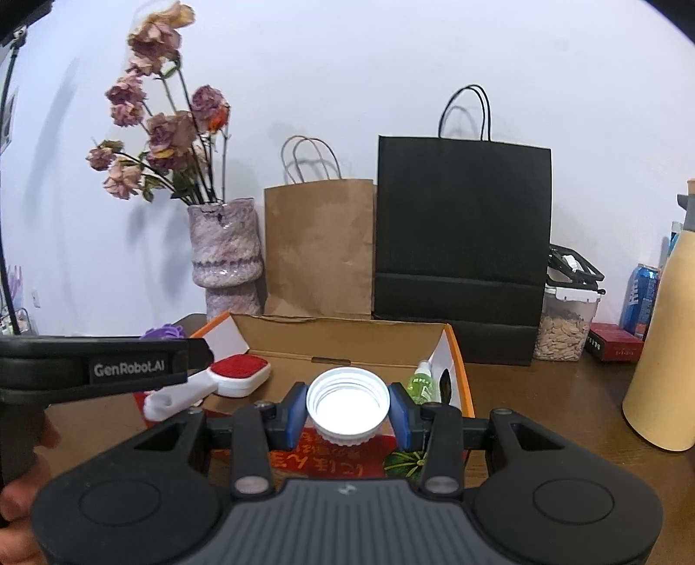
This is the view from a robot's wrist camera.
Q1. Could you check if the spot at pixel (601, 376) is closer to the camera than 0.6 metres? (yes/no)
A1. Yes

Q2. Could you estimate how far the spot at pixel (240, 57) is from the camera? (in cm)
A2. 49.1

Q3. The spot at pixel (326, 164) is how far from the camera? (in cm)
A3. 54.3

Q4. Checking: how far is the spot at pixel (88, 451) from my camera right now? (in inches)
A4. 10.3

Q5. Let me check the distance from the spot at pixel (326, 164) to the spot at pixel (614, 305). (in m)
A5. 0.637

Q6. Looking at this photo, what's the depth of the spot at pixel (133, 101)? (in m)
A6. 0.343

